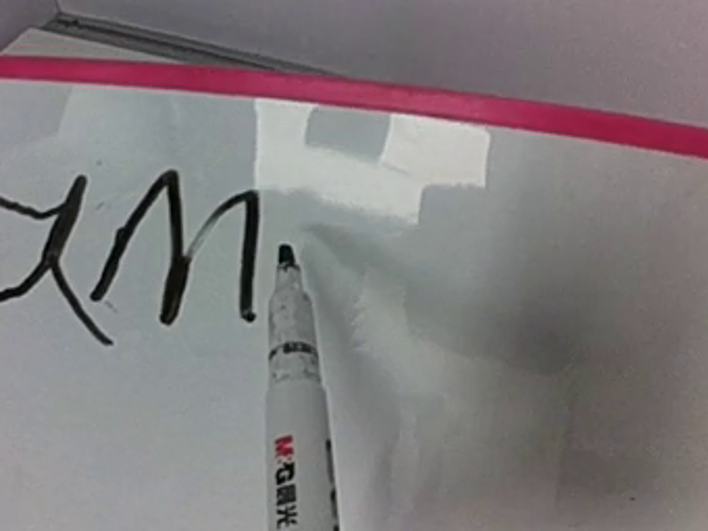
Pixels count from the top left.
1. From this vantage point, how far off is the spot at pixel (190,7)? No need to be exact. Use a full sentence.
The range from the camera to the spot at pixel (190,7) is 62 cm.
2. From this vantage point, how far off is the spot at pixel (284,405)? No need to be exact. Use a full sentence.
The range from the camera to the spot at pixel (284,405) is 11 cm.
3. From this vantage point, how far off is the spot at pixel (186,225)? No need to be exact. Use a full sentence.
The range from the camera to the spot at pixel (186,225) is 16 cm.
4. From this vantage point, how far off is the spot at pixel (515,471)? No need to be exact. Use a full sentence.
The range from the camera to the spot at pixel (515,471) is 15 cm.
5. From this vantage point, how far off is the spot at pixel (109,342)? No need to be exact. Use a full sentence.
The range from the camera to the spot at pixel (109,342) is 17 cm.
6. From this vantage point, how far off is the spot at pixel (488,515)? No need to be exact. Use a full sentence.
The range from the camera to the spot at pixel (488,515) is 16 cm.
